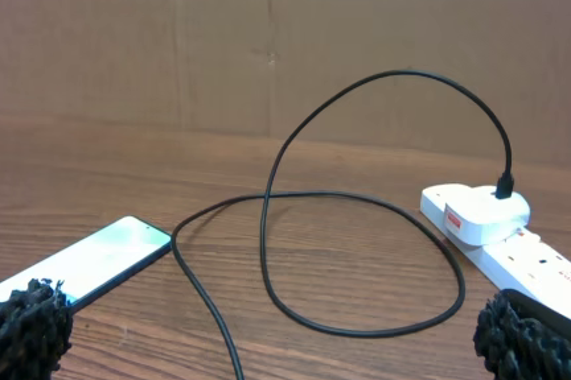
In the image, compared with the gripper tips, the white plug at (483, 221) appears higher.
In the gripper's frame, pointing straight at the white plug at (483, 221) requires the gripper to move down.
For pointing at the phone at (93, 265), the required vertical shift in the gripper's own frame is down.
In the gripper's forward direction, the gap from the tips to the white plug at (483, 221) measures 23.8 centimetres.
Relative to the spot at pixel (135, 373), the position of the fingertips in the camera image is higher.
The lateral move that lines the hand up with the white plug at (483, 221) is 16.9 centimetres right.
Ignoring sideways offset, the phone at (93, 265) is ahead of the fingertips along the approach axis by 22.7 centimetres.
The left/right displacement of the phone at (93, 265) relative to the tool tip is 17.0 centimetres left.
